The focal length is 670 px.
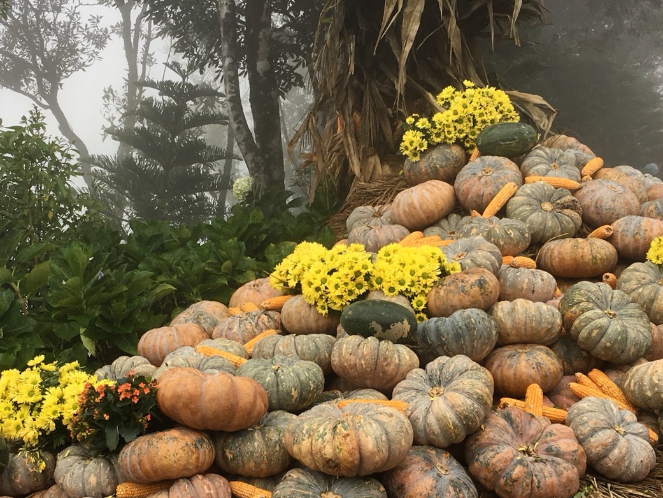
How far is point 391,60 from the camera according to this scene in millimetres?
5565

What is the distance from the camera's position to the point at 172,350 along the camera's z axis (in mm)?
2873

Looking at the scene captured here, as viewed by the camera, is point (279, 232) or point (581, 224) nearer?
point (581, 224)

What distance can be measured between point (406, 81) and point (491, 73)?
4.71 feet

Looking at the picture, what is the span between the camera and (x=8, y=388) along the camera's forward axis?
2.38 meters

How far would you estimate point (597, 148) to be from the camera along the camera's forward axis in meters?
14.5

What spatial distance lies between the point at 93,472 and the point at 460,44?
4298 millimetres

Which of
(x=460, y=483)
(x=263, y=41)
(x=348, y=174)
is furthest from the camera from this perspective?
(x=263, y=41)

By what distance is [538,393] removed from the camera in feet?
8.37

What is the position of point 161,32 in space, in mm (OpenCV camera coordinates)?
(-2821, -3545, 11282)

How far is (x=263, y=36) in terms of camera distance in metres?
8.08

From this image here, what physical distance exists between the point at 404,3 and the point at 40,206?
3208 millimetres

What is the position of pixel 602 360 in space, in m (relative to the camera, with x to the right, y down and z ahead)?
(1.15, 0.48, 2.92)

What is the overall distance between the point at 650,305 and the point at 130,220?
3096 mm

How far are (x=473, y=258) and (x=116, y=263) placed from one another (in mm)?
2049

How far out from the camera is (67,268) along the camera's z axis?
3366 mm

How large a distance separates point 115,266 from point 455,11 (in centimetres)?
333

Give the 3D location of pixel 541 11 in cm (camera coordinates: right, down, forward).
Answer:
(163, -185, 558)

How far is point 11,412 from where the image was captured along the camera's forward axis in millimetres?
2324

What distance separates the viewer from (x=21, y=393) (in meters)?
2.34

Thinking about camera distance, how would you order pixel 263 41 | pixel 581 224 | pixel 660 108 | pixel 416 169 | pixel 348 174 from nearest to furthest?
pixel 581 224
pixel 416 169
pixel 348 174
pixel 263 41
pixel 660 108

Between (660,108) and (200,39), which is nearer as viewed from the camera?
(200,39)

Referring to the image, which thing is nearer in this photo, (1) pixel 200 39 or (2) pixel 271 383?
(2) pixel 271 383
